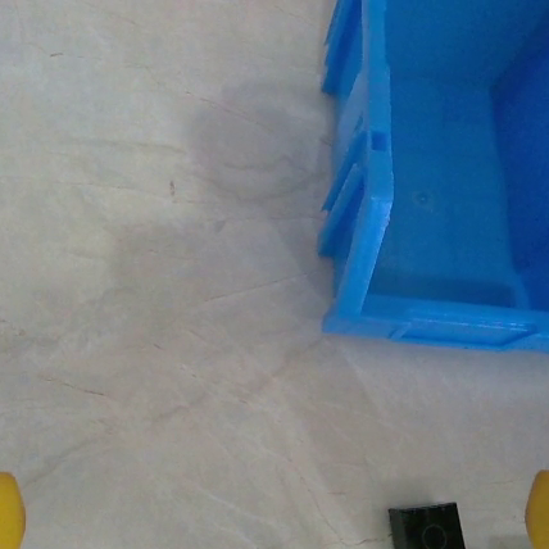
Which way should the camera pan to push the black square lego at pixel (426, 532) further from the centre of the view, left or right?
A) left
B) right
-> A)
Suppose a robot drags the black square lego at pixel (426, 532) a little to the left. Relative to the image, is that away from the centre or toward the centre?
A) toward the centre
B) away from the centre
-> A)
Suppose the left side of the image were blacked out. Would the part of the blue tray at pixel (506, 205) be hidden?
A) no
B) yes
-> A)
